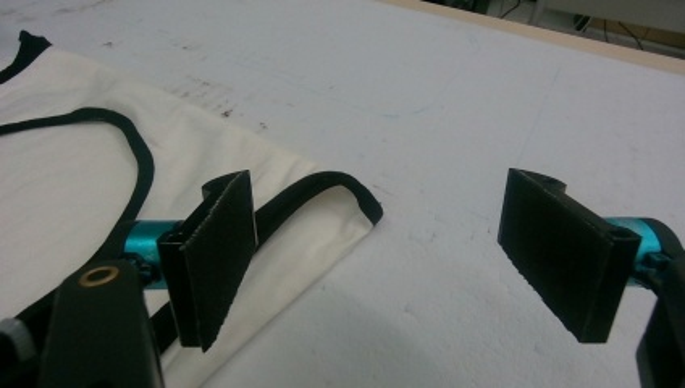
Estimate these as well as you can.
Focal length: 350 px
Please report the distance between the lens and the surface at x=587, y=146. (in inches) approximately 9 in
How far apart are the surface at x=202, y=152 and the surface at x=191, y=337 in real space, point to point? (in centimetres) approximately 17 cm
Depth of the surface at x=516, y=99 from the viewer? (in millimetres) approximately 269 mm
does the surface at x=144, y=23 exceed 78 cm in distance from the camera no
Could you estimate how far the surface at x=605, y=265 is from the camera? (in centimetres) approximately 7 cm
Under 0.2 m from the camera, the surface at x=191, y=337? yes
